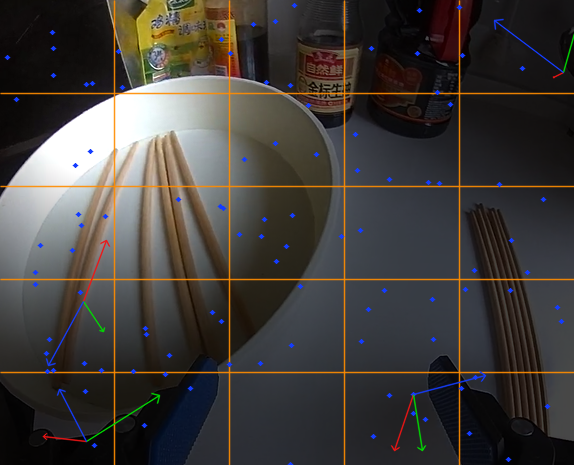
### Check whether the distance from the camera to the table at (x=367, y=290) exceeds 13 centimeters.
yes

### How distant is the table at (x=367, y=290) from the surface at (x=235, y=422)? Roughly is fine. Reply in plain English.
Best guess: 13 centimeters.

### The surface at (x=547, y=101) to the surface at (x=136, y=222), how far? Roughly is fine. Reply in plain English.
Straight line: 59 centimeters.

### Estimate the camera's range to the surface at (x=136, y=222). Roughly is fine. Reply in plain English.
About 25 centimeters.

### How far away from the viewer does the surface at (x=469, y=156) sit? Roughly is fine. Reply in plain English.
Around 33 centimeters.

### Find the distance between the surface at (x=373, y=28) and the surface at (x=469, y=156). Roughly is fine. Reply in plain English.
roughly 21 centimeters

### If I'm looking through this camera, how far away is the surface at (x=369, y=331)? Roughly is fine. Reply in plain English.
The depth is 21 centimeters.

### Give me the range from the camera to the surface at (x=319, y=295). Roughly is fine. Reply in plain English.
The depth is 23 centimeters.

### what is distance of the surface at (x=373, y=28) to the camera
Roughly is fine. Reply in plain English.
I'd say 36 centimeters.

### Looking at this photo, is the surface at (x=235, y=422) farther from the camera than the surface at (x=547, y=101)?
no

